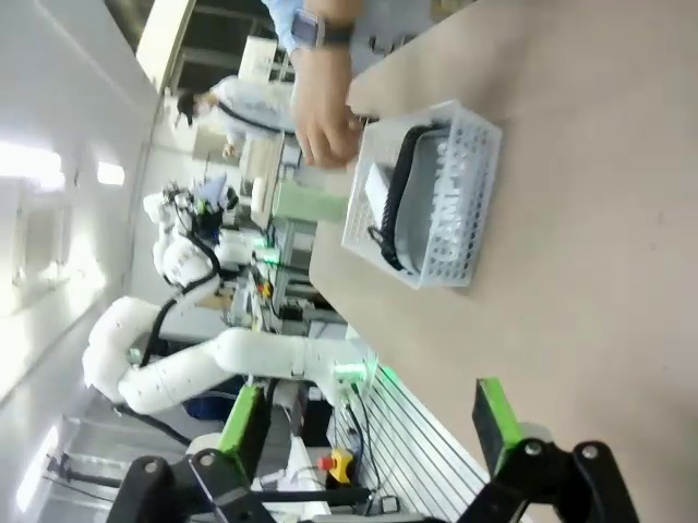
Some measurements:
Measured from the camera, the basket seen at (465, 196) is 42.0 cm away.
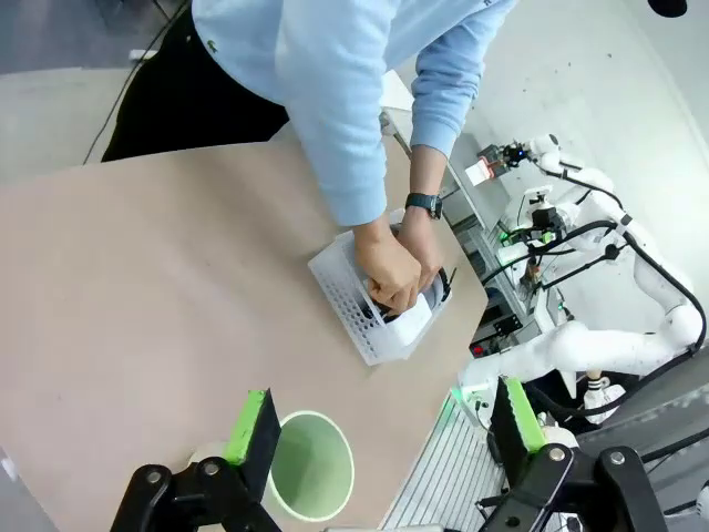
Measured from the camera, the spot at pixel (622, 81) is 237.5 cm away.
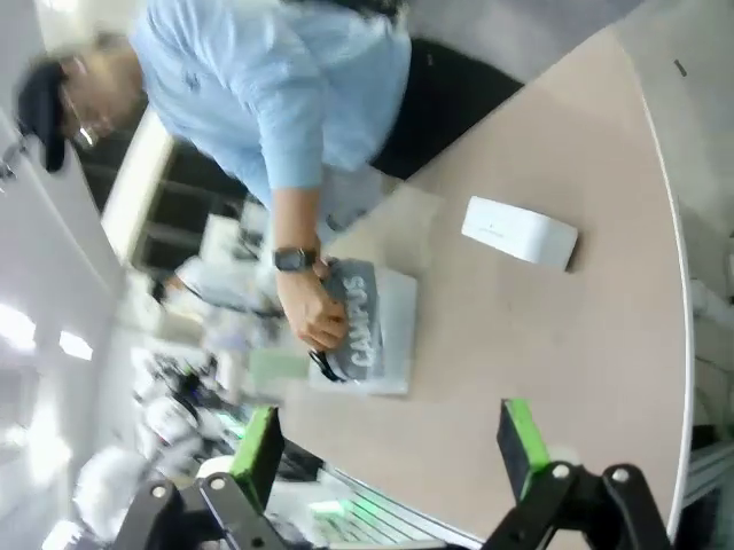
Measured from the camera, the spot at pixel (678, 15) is 96.7 cm away.
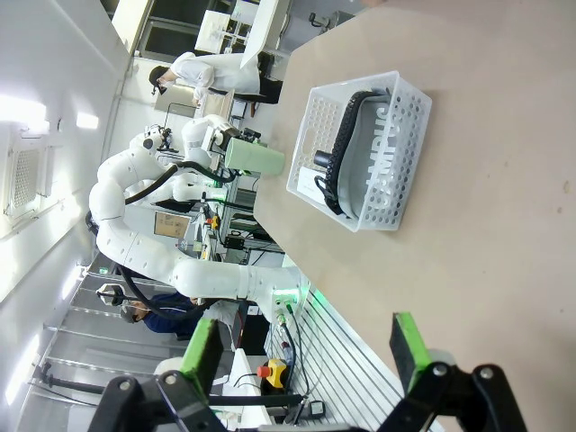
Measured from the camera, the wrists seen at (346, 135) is 41.9 cm away.
